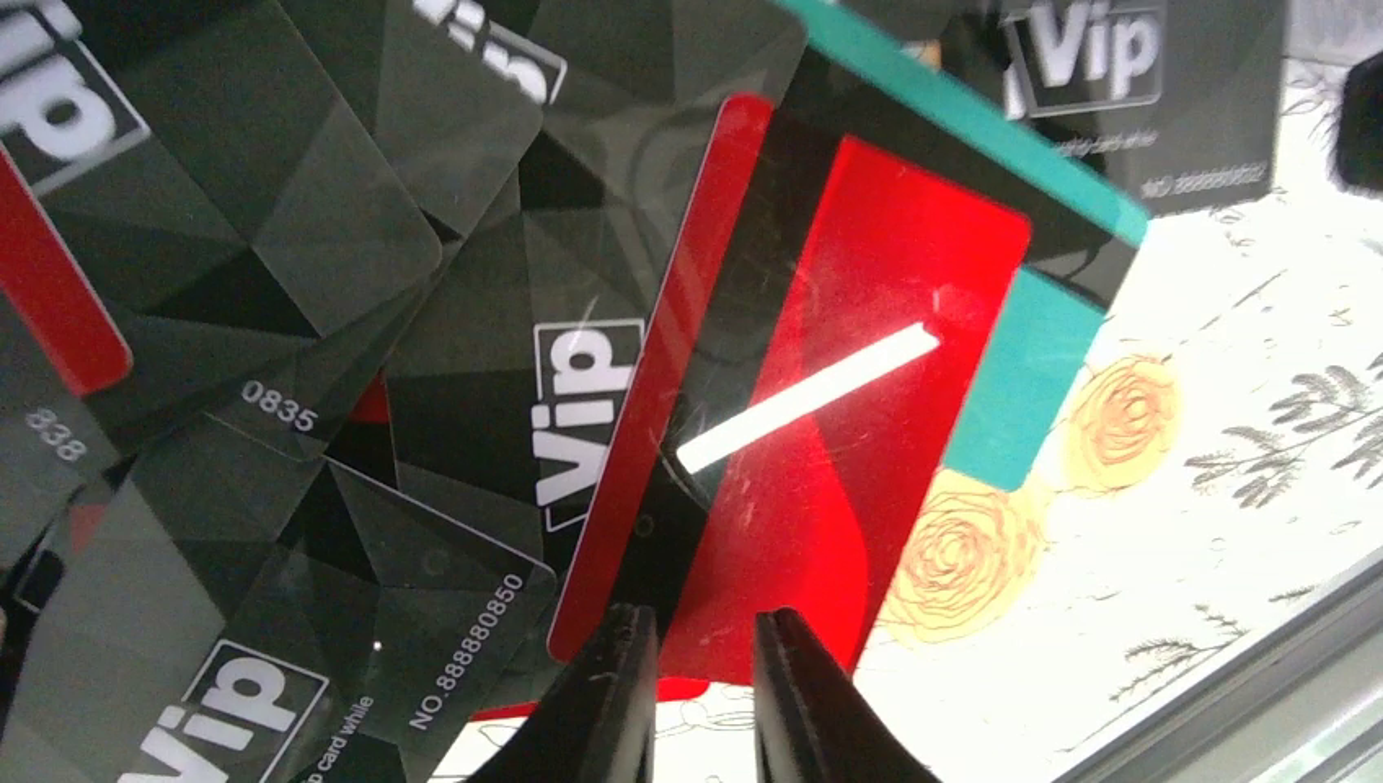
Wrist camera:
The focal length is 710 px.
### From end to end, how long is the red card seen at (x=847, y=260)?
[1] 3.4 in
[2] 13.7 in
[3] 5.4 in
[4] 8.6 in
[1] 3.4 in

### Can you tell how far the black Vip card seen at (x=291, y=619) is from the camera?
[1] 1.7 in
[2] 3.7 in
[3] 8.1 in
[2] 3.7 in

